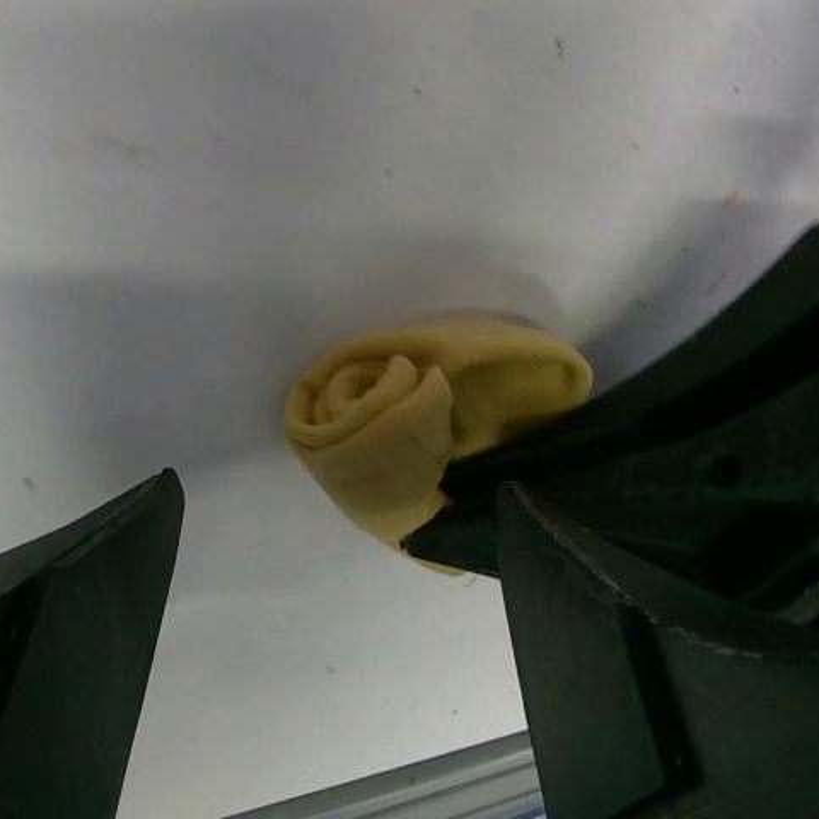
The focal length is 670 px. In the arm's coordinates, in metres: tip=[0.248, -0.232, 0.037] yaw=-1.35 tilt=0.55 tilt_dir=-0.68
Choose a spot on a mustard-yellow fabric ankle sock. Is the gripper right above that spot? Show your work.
Mustard-yellow fabric ankle sock: at (403, 401)
Going straight down, the gripper lands at: (320, 468)
Offset right in the picture ~ 0.018 m
Offset up in the picture ~ 0.016 m
Picture right, in the arm's axes = (cos(yaw), sin(yaw)) = (cos(-1.35), sin(-1.35)) = (0.219, -0.976)
Picture up, in the arm's axes = (-sin(yaw), cos(yaw)) = (0.976, 0.219)
Move = offset right * picture right + offset up * picture up = 0.018 * (0.219, -0.976) + 0.016 * (0.976, 0.219) = (0.020, -0.014) m
New position = tip + move = (0.248, -0.232) + (0.020, -0.014) = (0.268, -0.246) m
Length of the move = sqrt(0.020**2 + (-0.014)**2) = 0.024 m
Lined up (within 0.02 m)? 0.024 >= 0.02, so no
